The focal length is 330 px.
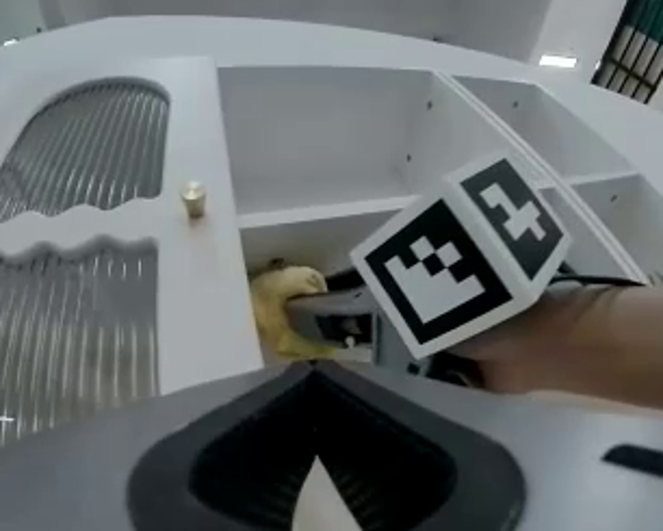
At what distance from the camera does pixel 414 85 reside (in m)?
0.531

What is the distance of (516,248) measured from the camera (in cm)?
12.9

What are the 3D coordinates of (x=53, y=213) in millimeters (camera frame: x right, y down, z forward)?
(-229, -33, 215)

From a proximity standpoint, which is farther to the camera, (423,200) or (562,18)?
(562,18)

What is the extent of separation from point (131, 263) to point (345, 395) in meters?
0.188

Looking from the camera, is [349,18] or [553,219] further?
[349,18]

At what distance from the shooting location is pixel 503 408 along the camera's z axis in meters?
0.079

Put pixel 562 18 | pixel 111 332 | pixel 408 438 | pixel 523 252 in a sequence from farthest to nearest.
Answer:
pixel 562 18, pixel 111 332, pixel 523 252, pixel 408 438

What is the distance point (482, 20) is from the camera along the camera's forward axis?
10.567ft

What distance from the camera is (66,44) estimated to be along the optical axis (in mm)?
1140

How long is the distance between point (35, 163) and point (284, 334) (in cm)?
29.6

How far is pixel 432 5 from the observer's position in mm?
3147

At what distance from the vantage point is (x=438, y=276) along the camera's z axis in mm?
141

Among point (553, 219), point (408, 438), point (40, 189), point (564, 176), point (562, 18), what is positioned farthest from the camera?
point (562, 18)

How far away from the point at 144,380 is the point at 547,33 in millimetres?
5150

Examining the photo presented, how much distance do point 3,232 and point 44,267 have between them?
0.052 metres

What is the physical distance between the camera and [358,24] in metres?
3.181

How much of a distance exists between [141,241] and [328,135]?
17.01 inches

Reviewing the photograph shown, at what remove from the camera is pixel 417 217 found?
0.459 feet

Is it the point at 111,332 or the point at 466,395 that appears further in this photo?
the point at 111,332

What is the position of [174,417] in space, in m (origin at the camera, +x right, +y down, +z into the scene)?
(-0.038, 0.040, 0.077)

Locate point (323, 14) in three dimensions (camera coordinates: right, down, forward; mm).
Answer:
(-45, -2796, 2974)

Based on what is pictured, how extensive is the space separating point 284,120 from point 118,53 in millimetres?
1206
